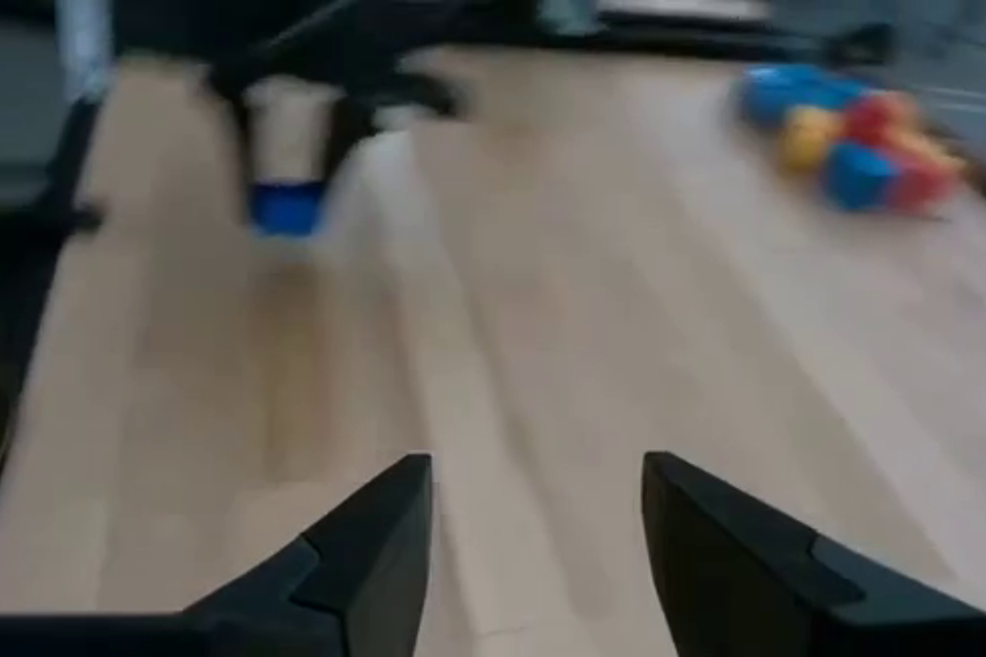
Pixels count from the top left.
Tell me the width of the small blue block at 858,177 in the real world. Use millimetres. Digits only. 51
